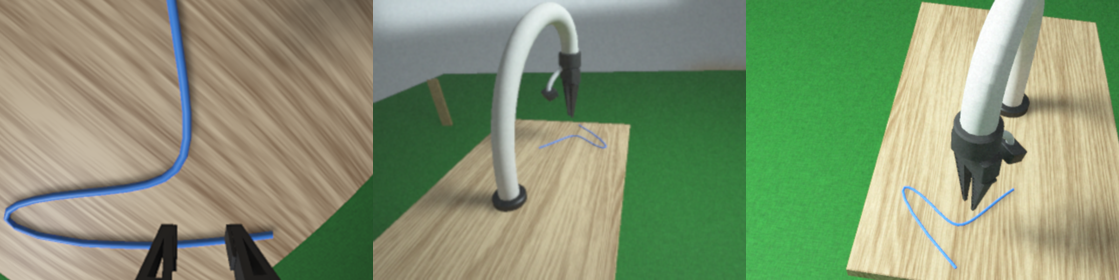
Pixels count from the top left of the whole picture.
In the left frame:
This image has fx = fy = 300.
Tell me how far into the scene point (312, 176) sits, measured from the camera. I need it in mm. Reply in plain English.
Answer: In this image, the depth of point (312, 176) is roughly 193 mm.
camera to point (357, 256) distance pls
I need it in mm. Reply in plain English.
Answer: Looking through the camera, point (357, 256) is about 1455 mm away.
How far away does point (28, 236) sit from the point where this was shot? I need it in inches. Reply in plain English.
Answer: Point (28, 236) appears at a camera distance of 7.9 in.
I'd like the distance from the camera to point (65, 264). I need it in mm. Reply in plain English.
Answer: Point (65, 264) is at a depth of 212 mm.
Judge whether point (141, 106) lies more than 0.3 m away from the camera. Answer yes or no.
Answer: no
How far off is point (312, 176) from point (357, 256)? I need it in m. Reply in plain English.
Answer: Point (357, 256) and point (312, 176) are 1.677 m apart.
